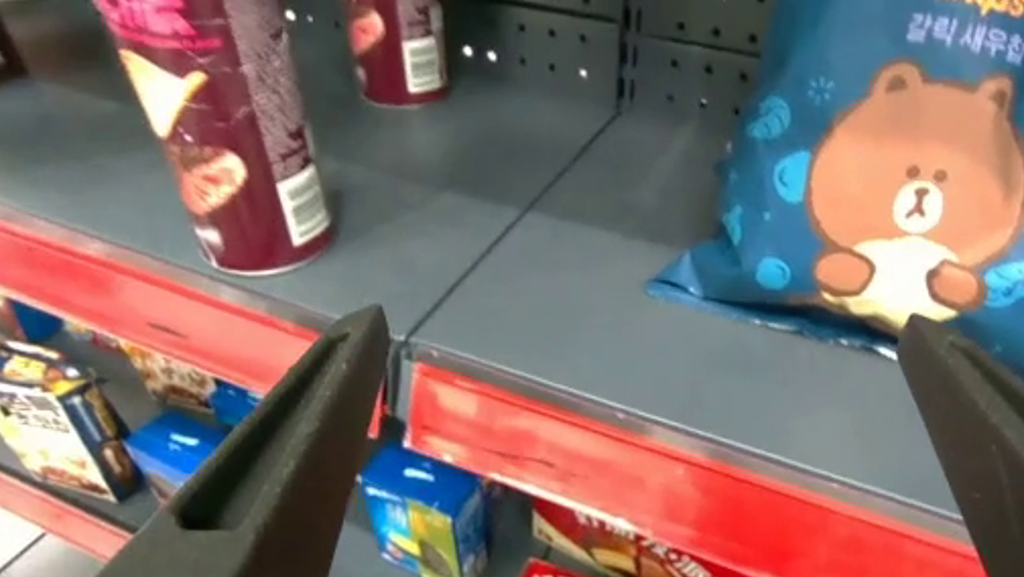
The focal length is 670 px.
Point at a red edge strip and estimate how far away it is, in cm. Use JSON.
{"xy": [797, 537], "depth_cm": 26.6}
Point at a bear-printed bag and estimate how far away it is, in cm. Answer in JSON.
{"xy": [951, 167], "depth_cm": 25.9}
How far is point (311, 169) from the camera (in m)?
0.323
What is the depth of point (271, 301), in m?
0.320
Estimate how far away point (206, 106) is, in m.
0.273
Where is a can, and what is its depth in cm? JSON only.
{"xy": [202, 37], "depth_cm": 25.7}
